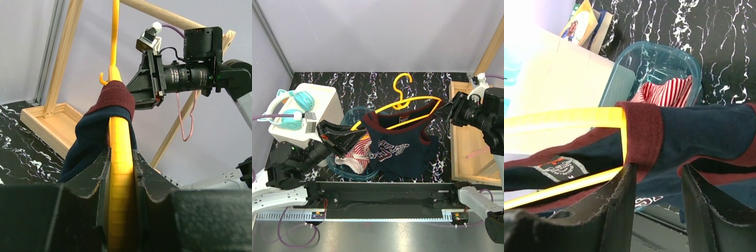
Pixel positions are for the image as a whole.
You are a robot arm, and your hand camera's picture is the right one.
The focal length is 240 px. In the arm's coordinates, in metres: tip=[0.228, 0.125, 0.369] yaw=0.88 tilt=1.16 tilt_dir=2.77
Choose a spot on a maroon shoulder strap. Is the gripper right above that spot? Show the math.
Maroon shoulder strap: at (642, 133)
Spot straight below the gripper: (657, 167)
Gap right in the picture ≈ 0.010 m (as if seen from straight overhead; perspective puts the point's pixel left of the landing spot)
Gap up in the picture ≈ 0.016 m
Picture right, in the arm's axes = (cos(yaw), sin(yaw)) = (cos(0.88), sin(0.88)) = (0.637, 0.771)
Picture up, in the arm's axes = (-sin(yaw), cos(yaw)) = (-0.771, 0.637)
Move = gap right × picture right + gap up × picture up = 0.010 × (0.637, 0.771) + 0.016 × (-0.771, 0.637) = (-0.006, 0.018) m
Target = tip + move = (0.228, 0.125) + (-0.006, 0.018) = (0.222, 0.143) m
Length of the move = √((-0.006)² + 0.018²) = 0.019 m
Lined up (within 0.02 m)? 0.019 < 0.02, so yes
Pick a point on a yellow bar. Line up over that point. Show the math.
Yellow bar: at (552, 118)
Spot straight below the gripper: (657, 167)
Gap right in the picture ≈ -0.015 m
Gap up in the picture ≈ 0.021 m
Picture right, in the arm's axes = (cos(yaw), sin(yaw)) = (cos(0.88), sin(0.88)) = (0.637, 0.771)
Picture up, in the arm's axes = (-sin(yaw), cos(yaw)) = (-0.771, 0.637)
Move = gap right × picture right + gap up × picture up = -0.015 × (0.637, 0.771) + 0.021 × (-0.771, 0.637) = (-0.026, 0.002) m
Target = tip + move = (0.228, 0.125) + (-0.026, 0.002) = (0.202, 0.127) m
Length of the move = √((-0.026)² + 0.002²) = 0.026 m
Lined up before the move (within 0.02 m)? 0.026 ≥ 0.02, so no
